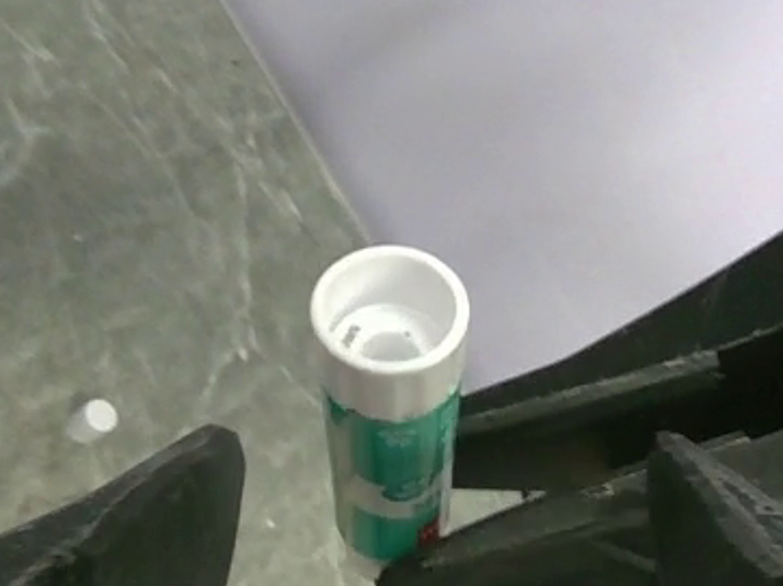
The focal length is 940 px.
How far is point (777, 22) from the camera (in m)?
0.678
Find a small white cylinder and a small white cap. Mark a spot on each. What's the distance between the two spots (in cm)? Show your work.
Small white cylinder: pixel (392, 308), depth ≈ 12.1 cm
Small white cap: pixel (91, 422), depth ≈ 52.8 cm
Offset across the image ≈ 21.6 cm
Depth offset = 52.8 - 12.1 = 40.7 cm
Straight-line distance = sqrt(offset across the image^2 + depth offset^2) = sqrt(21.6^2 + 40.7^2) = 46.1 cm
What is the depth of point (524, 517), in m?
0.165
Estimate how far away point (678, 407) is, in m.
0.179
